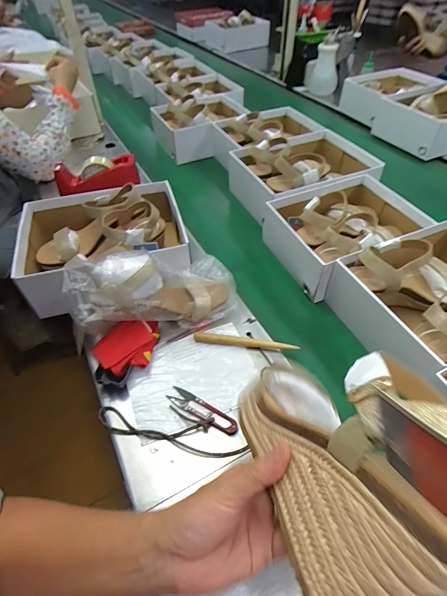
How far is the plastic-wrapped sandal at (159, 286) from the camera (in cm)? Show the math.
Edges: (63, 292), (234, 279)
Physical size ≈ 29.3 cm
Size in the image = √((234 − 63)² + (292 − 279)²) = 171 px
Focal length ≈ 340 px
Depth = focal length × physical size / size in the image = 340 × 29.3 / 171 = 58.3 cm
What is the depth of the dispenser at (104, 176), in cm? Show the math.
Edges: (54, 180), (137, 168)
Physical size ≈ 21.1 cm
Size in the image = √((137 − 54)² + (180 − 168)²) = 84 px
Depth = focal length × physical size / size in the image = 340 × 21.1 / 84 = 85.4 cm
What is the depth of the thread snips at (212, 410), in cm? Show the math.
Edges: (168, 395), (234, 435)
Physical size ≈ 11.5 cm
Size in the image = √((234 − 168)² + (435 − 395)²) = 77 px
Depth = focal length × physical size / size in the image = 340 × 11.5 / 77 = 50.8 cm
